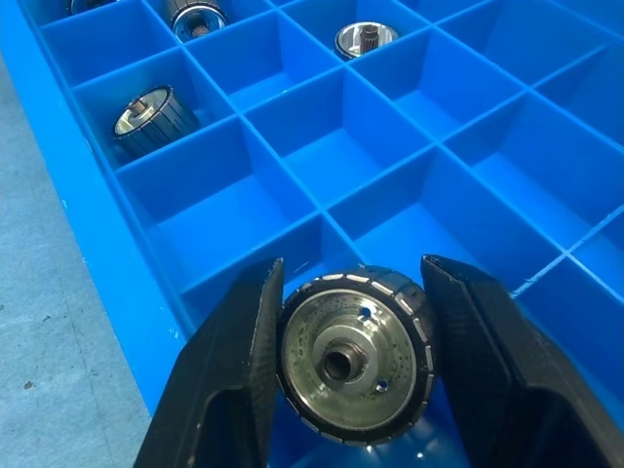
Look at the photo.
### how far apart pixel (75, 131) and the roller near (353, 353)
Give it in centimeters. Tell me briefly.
Estimated: 11.7 cm.

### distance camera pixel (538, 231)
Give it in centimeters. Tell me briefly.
Close to 11.5 cm.

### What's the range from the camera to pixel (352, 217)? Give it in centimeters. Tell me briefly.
Looks like 13.9 cm.

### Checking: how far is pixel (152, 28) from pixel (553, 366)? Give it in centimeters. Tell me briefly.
About 22.5 cm, straight-line.

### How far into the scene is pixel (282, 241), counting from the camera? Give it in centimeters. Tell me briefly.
12.1 cm from the camera.

